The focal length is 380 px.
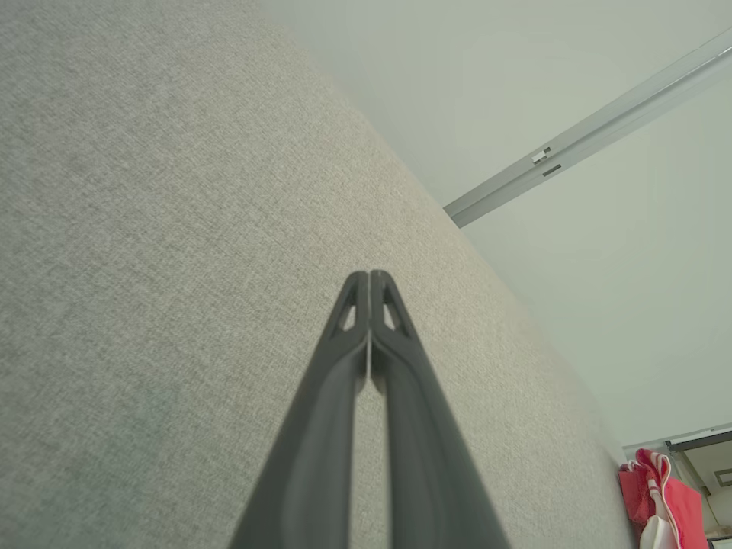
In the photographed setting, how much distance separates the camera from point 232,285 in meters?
0.171

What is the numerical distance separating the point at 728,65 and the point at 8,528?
83.3 centimetres

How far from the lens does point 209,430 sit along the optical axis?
0.141 meters

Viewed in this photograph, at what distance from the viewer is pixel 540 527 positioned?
287 millimetres

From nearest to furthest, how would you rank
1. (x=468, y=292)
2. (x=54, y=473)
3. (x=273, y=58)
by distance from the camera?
(x=54, y=473) → (x=273, y=58) → (x=468, y=292)

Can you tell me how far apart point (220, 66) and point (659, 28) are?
632 mm

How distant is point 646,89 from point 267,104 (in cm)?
61.8

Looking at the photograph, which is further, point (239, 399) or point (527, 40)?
point (527, 40)

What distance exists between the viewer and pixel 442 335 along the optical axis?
288mm

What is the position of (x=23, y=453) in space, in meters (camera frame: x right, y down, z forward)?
(-0.099, 0.052, 0.103)

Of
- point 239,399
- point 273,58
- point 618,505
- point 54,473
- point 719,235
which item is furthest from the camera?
point 719,235

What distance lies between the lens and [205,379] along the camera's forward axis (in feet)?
0.481

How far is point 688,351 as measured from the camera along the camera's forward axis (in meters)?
0.874

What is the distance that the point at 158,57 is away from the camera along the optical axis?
0.195 meters

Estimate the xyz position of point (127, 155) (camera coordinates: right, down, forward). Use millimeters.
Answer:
(-103, -52, 157)

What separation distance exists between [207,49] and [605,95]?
24.71 inches

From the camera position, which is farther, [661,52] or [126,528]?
[661,52]

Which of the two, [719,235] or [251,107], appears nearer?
[251,107]

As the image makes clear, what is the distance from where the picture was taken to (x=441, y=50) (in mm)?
600

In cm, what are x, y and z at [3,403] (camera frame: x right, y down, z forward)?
(-10.5, 3.8, 10.2)

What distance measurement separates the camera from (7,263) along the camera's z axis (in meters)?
0.113

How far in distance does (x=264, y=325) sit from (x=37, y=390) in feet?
0.278

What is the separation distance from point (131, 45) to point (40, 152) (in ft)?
0.296
